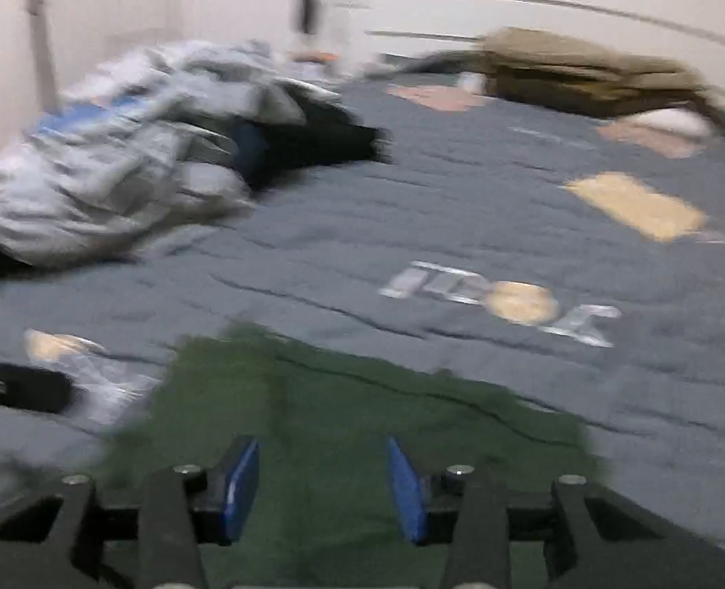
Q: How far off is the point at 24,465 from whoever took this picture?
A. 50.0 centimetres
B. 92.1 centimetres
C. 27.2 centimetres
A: C. 27.2 centimetres
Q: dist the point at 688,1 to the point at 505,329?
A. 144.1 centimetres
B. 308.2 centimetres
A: A. 144.1 centimetres
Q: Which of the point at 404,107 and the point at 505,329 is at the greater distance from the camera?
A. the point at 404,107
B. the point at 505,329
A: A. the point at 404,107
